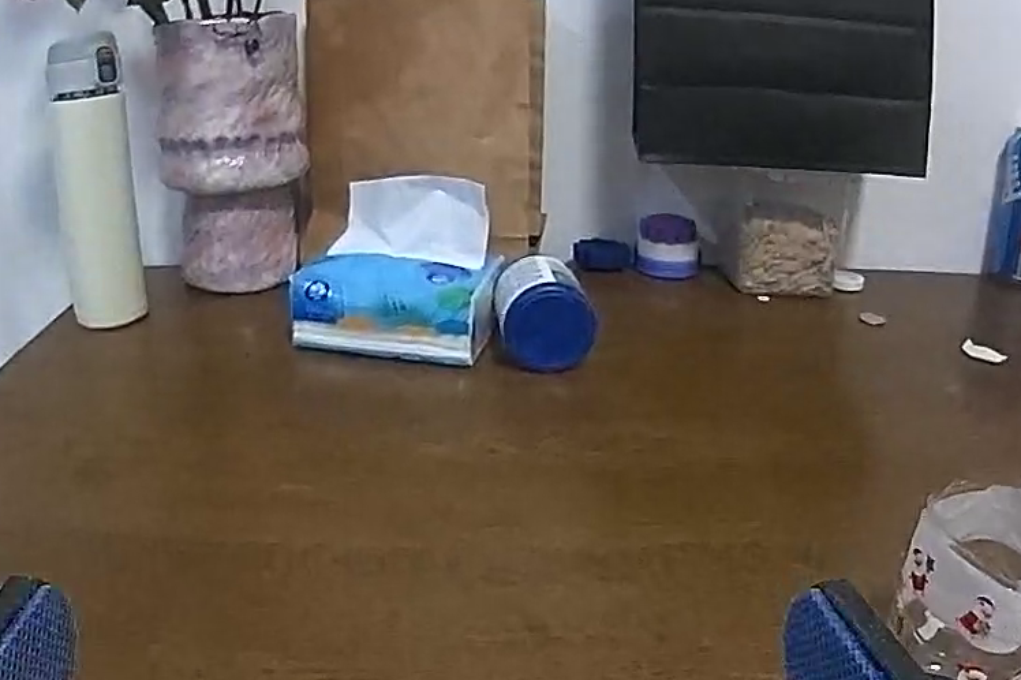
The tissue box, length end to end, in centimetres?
Roughly 14.2 cm.

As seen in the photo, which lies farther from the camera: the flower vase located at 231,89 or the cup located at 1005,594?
The flower vase.

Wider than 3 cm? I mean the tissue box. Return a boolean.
True

